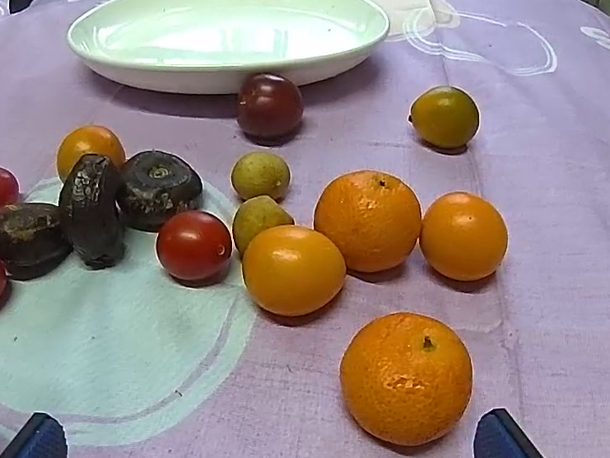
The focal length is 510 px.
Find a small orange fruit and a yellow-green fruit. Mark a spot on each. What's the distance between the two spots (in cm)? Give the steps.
Small orange fruit: at (404, 371), depth ≈ 14.6 cm
Yellow-green fruit: at (258, 215), depth ≈ 21.0 cm
Gap in the image plane ≈ 7.0 cm
Depth gap = 21.0 − 14.6 = 6.4 cm
Straight-line distance = √(gap in the image plane² + depth gap²) = √(7.0² + 6.4²) = 9.5 cm
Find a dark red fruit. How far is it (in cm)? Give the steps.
Position in the image: (267, 100)
Edges: (238, 106), (303, 106)
Apparent span = 303 − 238 = 65 px
True span ≈ 3.7 cm
Distance from the camera = focal length × true span ÷ apparent span = 510 × 3.7 ÷ 65 = 29.0 cm
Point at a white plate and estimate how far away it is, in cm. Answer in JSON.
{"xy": [194, 36], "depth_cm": 40.2}
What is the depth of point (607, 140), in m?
0.296
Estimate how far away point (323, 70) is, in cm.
30.3
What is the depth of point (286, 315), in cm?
19.2
